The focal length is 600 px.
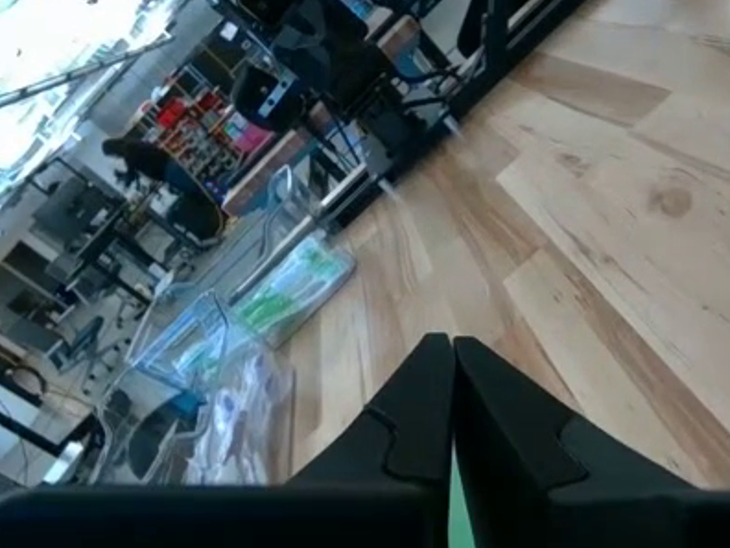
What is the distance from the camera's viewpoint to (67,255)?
4.955 m

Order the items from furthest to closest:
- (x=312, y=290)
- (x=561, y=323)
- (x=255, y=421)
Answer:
1. (x=312, y=290)
2. (x=255, y=421)
3. (x=561, y=323)

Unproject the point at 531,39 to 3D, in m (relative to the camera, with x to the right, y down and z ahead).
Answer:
(0.197, -0.276, 0.685)

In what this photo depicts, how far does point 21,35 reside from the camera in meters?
4.430

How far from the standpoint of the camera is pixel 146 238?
5154mm

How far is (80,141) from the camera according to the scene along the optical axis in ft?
15.880

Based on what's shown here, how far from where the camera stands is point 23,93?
4583mm

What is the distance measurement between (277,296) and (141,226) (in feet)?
15.625

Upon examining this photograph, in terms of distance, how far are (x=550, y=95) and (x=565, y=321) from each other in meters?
0.310

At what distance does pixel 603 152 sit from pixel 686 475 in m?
0.265

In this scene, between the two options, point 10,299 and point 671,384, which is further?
point 10,299

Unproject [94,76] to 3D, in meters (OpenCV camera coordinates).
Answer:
(-2.088, -1.534, 4.731)

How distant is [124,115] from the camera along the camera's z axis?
4883 millimetres

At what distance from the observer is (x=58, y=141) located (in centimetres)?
478.5

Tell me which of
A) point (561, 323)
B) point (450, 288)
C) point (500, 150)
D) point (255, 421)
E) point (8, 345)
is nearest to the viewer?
point (561, 323)

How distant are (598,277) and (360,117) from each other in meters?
0.441

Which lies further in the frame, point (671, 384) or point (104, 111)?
point (104, 111)

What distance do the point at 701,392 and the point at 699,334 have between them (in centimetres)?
3.1

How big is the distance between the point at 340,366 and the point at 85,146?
498.4 cm

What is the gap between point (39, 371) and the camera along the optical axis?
188.02 inches

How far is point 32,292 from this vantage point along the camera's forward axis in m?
4.891

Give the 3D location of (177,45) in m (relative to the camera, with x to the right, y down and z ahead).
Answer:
(-1.490, -1.833, 4.843)

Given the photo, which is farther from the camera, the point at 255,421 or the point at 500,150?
the point at 500,150
